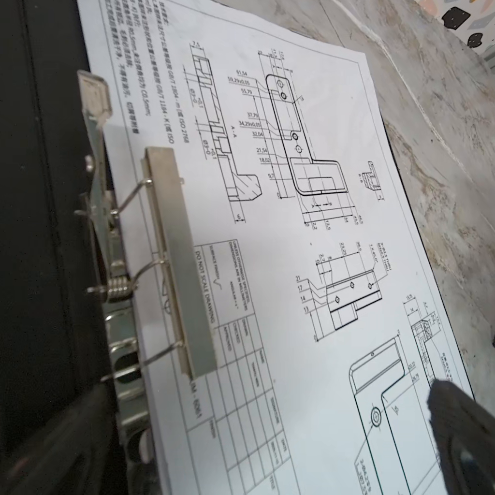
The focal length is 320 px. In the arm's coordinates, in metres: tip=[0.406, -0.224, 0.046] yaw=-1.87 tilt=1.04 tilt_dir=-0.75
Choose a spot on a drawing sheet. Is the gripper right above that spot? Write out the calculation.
Drawing sheet: pixel (306, 417)
Where the gripper would land: (214, 402)
Gap right in the picture ≈ 0.045 m
Gap up in the picture ≈ -0.008 m
Picture right, in the arm's axes = (cos(yaw), sin(yaw)) = (cos(-1.87), sin(-1.87)) = (-0.295, -0.956)
Picture up, in the arm's axes = (-sin(yaw), cos(yaw)) = (0.956, -0.295)
Move = gap right × picture right + gap up × picture up = 0.045 × (-0.295, -0.956) + (-0.008) × (0.956, -0.295) = (-0.021, -0.041) m
Goal = tip + move = (0.406, -0.224) + (-0.021, -0.041) = (0.385, -0.265) m
Length of the move = √((-0.021)² + (-0.041)²) = 0.046 m
Lined up (within 0.02 m)? 0.046 ≥ 0.02, so no
